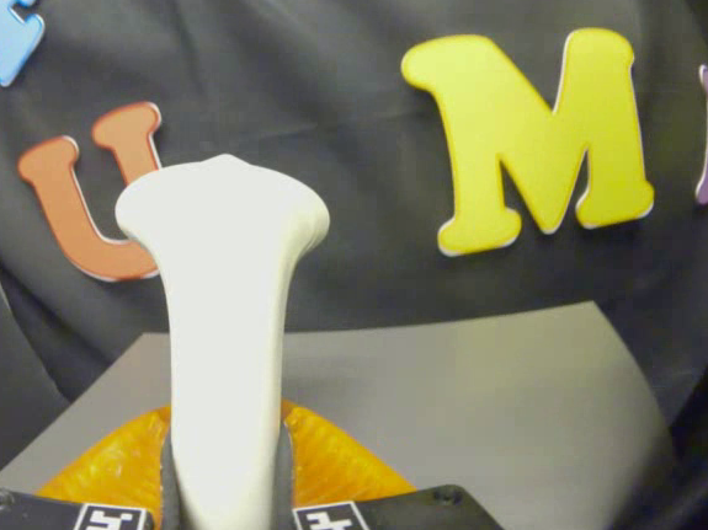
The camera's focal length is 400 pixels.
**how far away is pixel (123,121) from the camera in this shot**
46.7 cm or so.

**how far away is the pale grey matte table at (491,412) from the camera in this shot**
26.7 cm or so.

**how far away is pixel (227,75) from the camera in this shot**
45.1 cm or so.

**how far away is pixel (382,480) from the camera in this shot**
9.1 cm or so.

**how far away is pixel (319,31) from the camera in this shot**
42.3 cm or so.

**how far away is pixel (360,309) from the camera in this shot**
56.8 cm or so.

